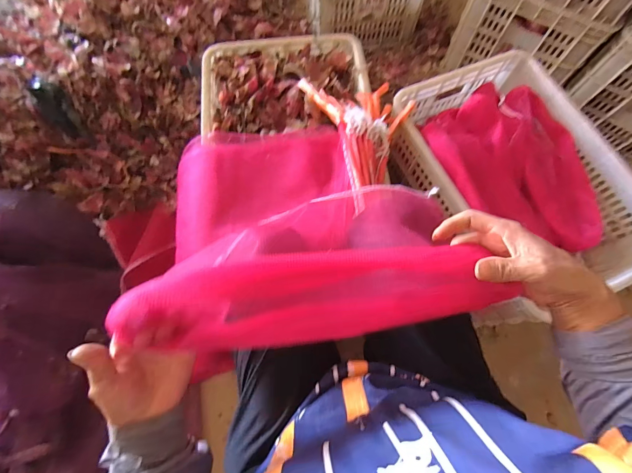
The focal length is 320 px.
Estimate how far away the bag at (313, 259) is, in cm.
37.4
